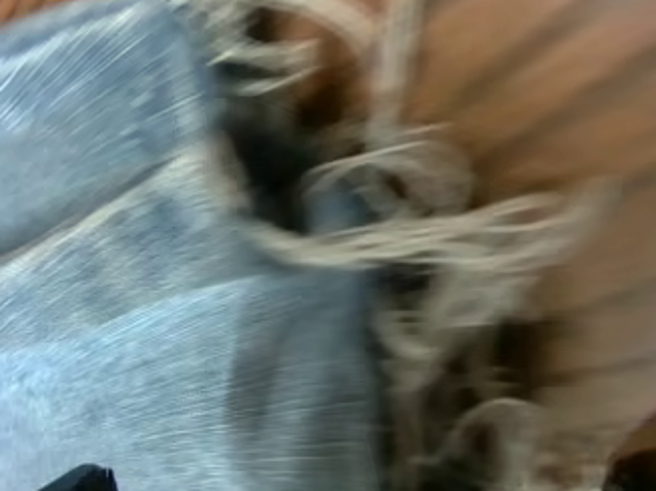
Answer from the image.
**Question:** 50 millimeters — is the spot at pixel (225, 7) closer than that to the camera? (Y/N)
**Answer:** N

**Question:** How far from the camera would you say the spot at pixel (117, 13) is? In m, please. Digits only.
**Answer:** 0.094

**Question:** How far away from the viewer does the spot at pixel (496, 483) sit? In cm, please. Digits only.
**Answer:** 9.9

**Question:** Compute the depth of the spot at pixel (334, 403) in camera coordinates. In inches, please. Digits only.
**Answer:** 3.9

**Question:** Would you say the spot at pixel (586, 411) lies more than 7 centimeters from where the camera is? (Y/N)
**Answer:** Y

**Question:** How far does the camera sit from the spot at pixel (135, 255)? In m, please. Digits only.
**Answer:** 0.106

